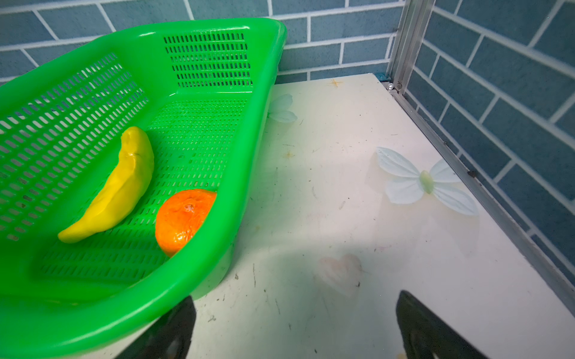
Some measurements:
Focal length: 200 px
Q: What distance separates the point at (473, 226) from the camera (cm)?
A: 19.0 cm
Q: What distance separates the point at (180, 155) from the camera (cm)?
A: 26.4 cm
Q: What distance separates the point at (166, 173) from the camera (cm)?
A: 24.4 cm
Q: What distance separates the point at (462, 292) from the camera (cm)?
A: 15.7 cm
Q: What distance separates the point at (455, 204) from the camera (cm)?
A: 20.5 cm
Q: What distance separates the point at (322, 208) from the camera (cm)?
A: 20.9 cm
